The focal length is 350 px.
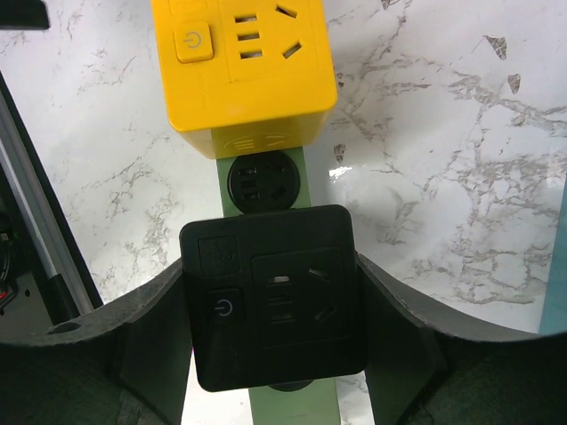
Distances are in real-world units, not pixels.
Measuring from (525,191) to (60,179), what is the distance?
322 mm

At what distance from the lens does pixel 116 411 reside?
0.071 m

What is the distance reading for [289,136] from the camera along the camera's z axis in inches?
5.48

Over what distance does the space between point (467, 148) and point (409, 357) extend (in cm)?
13.2

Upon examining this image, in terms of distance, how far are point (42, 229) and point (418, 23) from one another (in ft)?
1.063

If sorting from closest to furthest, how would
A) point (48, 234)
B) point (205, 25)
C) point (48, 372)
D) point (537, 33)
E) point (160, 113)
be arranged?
point (48, 372) < point (205, 25) < point (537, 33) < point (160, 113) < point (48, 234)

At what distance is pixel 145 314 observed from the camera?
0.276 feet

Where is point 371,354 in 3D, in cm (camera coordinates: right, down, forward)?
(2.9, 4.7, 11.5)

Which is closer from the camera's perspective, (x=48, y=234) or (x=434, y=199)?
(x=434, y=199)

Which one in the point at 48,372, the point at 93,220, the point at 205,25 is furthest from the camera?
the point at 93,220

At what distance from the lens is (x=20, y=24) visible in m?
0.151

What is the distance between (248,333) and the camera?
0.119 metres

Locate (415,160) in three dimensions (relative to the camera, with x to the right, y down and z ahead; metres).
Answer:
(0.070, -0.028, 0.184)

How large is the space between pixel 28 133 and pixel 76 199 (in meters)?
0.083

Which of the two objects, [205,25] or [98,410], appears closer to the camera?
[98,410]

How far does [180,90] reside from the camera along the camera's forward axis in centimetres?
11.2

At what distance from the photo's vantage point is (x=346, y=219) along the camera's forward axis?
0.386 ft

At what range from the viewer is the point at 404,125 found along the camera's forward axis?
185 millimetres

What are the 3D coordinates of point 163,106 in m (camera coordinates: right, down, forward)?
(-0.084, -0.074, 0.242)

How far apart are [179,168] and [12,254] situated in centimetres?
17.3

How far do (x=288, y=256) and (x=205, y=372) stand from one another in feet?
0.166

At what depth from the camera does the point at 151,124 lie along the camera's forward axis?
24.7cm
